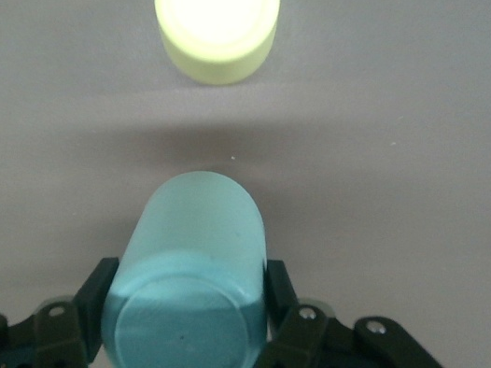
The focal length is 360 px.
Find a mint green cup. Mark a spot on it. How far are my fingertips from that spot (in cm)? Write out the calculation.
Where the fingertips would meet: pixel (195, 276), depth ≈ 16.4 cm
Mint green cup: pixel (184, 304), depth ≈ 12.4 cm
Ahead = object depth − fingertip depth = 12.4 − 16.4 = -4.0 cm
Right of the fingertips ≈ -0.1 cm
Down from the fingertips ≈ -0.5 cm
Straight-line distance = √(ahead² + right² + down²) = √((-4.0)² + (-0.1)² + (-0.5)²) = 4.0 cm
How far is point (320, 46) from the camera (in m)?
0.243
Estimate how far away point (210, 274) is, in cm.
12.4
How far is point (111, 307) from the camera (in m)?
0.126
